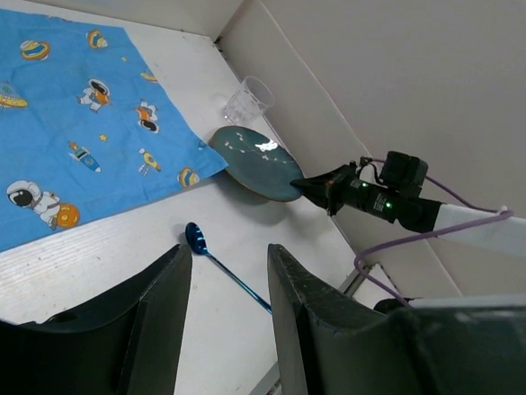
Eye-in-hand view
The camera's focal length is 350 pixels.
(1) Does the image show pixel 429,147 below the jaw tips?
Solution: no
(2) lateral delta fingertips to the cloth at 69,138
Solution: left 23 cm
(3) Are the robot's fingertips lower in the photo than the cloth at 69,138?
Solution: yes
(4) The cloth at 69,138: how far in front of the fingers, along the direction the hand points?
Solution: 30 cm
